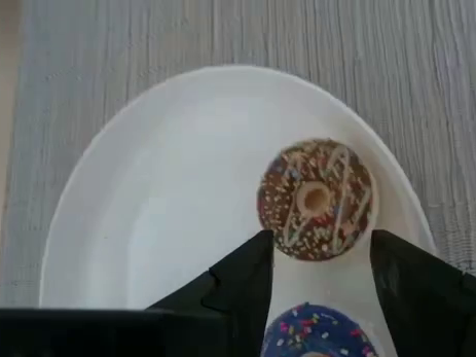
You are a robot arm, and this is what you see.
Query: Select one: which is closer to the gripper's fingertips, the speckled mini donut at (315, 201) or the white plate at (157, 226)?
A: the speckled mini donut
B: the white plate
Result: A
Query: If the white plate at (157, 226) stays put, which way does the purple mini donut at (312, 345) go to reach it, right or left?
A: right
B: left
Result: B
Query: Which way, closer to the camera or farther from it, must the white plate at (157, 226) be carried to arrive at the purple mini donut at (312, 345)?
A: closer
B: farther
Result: A
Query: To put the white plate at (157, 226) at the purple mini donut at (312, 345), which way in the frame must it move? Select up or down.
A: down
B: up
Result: A
